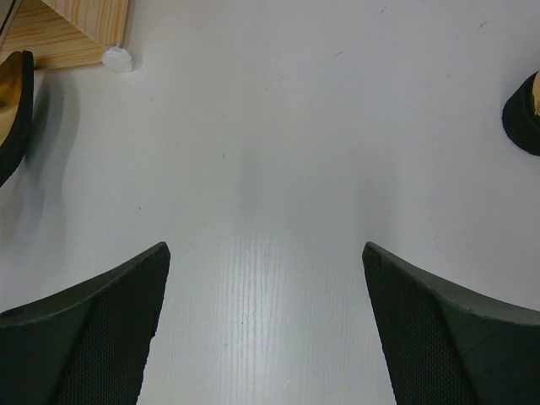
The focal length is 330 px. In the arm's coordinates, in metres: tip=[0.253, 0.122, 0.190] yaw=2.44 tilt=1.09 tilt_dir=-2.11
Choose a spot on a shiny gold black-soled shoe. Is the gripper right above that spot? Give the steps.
Shiny gold black-soled shoe: pixel (18, 67)
Where the gripper would land: (322, 260)
Error right in the image ~ -0.354 m
Error up in the image ~ 0.238 m
Image right, in the arm's axes = (cos(yaw), sin(yaw)) = (cos(2.44), sin(2.44)) = (-0.764, 0.645)
Image up, in the arm's axes = (-sin(yaw), cos(yaw)) = (-0.645, -0.764)
Move = error right * image right + error up * image up = -0.354 * (-0.764, 0.645) + 0.238 * (-0.645, -0.764) = (0.117, -0.410) m
Target = tip + move = (0.253, 0.122) + (0.117, -0.410) = (0.370, -0.288) m
Length of the move = sqrt(0.117**2 + (-0.410)**2) = 0.426 m
Lined up (within 0.02 m)? 0.426 >= 0.02, so no
